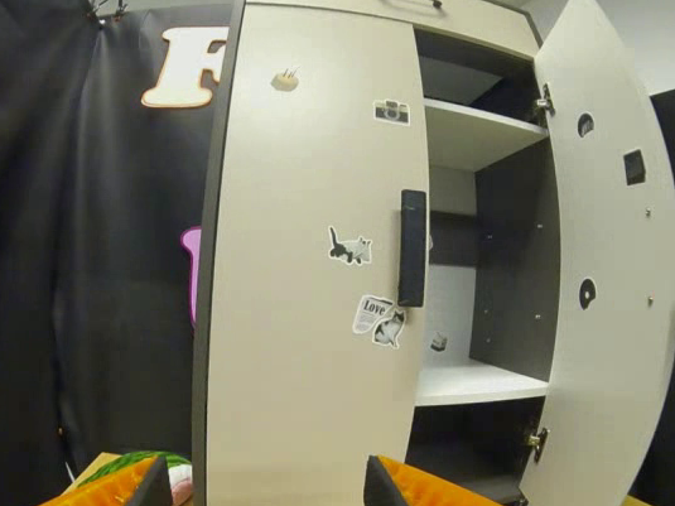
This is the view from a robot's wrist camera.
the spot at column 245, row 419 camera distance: 42 centimeters
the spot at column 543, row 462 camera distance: 48 centimeters
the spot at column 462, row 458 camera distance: 61 centimeters
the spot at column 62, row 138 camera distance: 73 centimeters
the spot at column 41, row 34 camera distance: 53 centimeters
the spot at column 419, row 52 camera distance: 60 centimeters
